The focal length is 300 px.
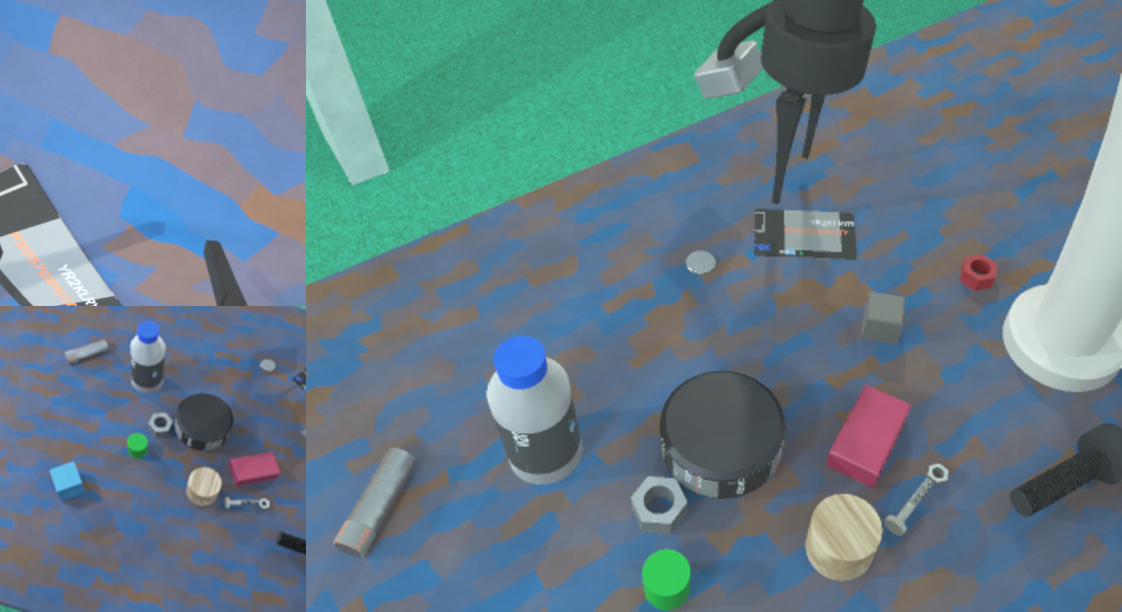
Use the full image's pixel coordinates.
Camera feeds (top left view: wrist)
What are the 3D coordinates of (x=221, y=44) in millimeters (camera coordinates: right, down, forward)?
(20, -32, 82)

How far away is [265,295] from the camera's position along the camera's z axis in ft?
0.409

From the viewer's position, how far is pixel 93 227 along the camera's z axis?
0.354 ft

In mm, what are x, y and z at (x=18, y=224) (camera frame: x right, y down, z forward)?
(-53, 28, 107)

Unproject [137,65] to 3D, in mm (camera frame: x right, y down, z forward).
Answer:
(-4, -25, 84)

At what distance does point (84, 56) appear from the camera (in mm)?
83

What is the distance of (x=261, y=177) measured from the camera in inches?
3.89

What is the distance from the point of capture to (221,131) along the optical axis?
0.092 metres

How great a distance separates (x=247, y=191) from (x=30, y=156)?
0.252 ft

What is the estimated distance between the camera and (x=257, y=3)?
7.6 cm

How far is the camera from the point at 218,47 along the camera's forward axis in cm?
8.2

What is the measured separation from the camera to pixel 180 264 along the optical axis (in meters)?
0.115

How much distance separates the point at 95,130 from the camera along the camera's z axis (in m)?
0.092
